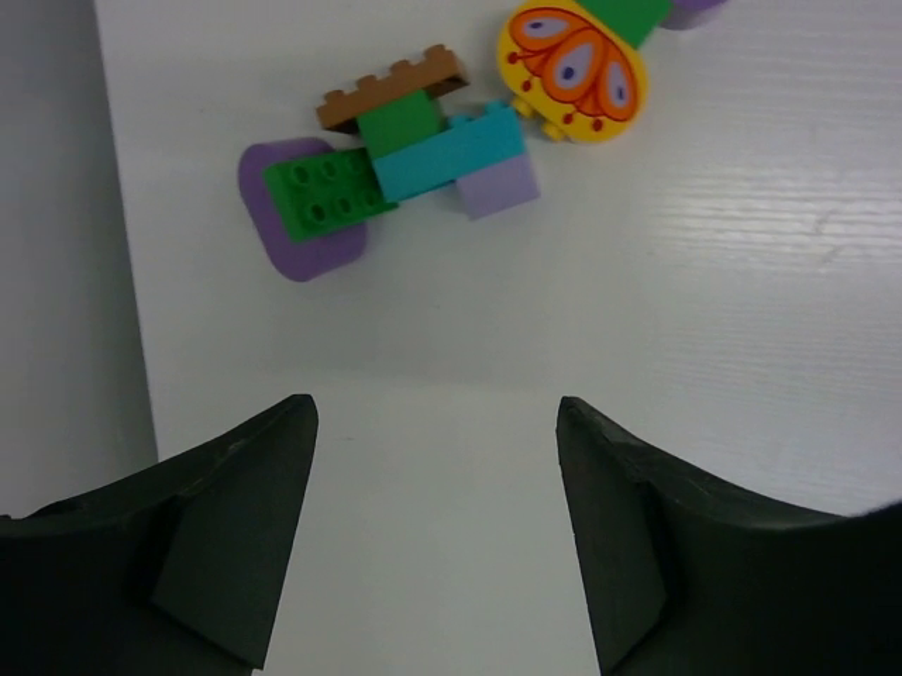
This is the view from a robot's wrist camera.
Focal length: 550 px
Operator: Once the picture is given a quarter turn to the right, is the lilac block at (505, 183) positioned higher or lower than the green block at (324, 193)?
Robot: Lower
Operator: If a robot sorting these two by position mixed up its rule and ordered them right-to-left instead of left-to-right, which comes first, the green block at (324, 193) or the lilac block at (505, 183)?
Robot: The lilac block
